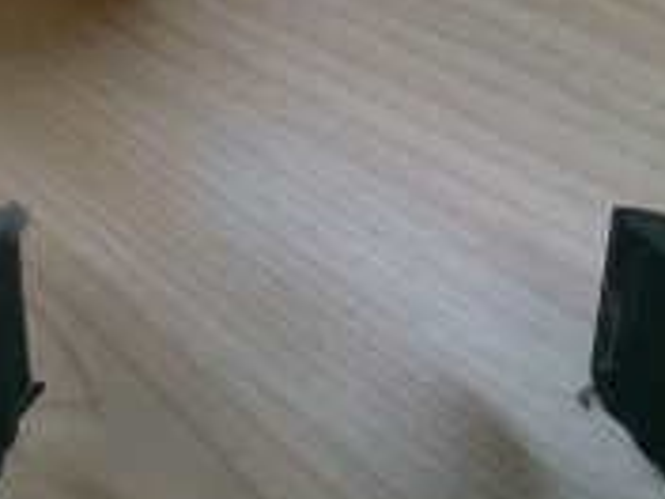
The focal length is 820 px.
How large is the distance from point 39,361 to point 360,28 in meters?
0.084

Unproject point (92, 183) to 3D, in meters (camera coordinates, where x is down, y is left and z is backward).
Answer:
(-0.011, 0.041, -0.138)

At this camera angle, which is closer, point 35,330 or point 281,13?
point 35,330

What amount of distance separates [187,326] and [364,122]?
0.159 ft

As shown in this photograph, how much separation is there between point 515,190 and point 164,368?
6.7cm

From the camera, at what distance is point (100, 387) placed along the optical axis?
0.409 feet

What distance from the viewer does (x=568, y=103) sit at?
154 millimetres

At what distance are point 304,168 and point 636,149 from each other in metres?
0.060

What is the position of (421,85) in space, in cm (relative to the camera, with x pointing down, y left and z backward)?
(-3.0, -1.6, -15.2)

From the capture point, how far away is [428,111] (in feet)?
0.491

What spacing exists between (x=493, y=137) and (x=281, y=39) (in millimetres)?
43

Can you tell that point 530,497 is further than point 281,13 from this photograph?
No

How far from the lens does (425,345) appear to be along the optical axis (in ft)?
0.440

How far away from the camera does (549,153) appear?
150 mm

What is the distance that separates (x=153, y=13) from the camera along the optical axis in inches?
6.02

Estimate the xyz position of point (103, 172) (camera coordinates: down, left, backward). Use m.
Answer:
(-0.013, 0.040, -0.139)

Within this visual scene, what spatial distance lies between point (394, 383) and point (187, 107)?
0.060m

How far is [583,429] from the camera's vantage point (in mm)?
132

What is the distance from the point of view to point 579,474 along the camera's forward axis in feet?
0.425

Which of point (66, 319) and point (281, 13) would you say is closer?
point (66, 319)

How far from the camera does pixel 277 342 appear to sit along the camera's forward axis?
0.131m
